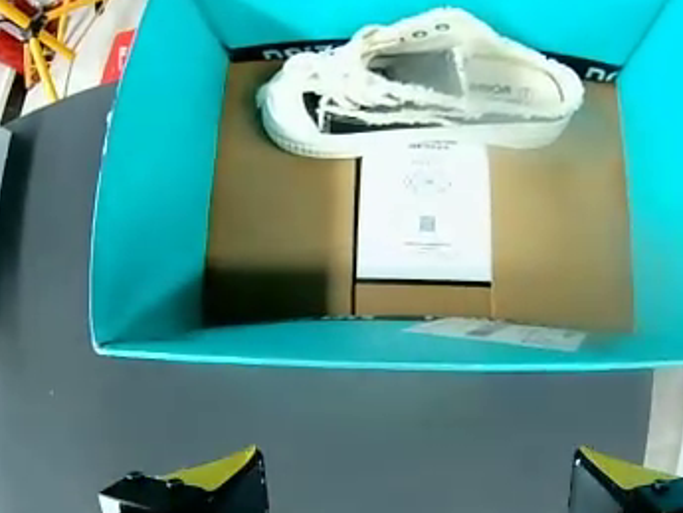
**Which one's nearer, the teal shoebox at 141,179 or the white paper card at 424,208?
A. the teal shoebox B. the white paper card**
A. the teal shoebox

**the point at 94,195 vs the point at 450,199, which is further away
A. the point at 94,195 B. the point at 450,199**
A. the point at 94,195

**I'm trying to figure out how much farther back the point at 602,103 is than the point at 499,6. Any idea?
A. 4.8 centimeters B. 3.4 centimeters C. 6.8 centimeters**
A. 4.8 centimeters

**What is the depth value of the point at 460,416?
A. 22.7 centimeters B. 46.4 centimeters C. 32.4 centimeters D. 15.8 centimeters**
C. 32.4 centimeters

**How far away from the viewer does the point at 248,309 sit?
A. 13.9 centimeters B. 8.6 centimeters C. 22.5 centimeters D. 36.5 centimeters**
D. 36.5 centimeters

**From this vantage point, how far off is the point at 503,486?
A. 30.9 centimeters B. 52.9 centimeters**
A. 30.9 centimeters

**Can you measure the teal shoebox at 141,179 to the white paper card at 424,208?
A. 22.7 centimeters B. 33.0 centimeters**
A. 22.7 centimeters

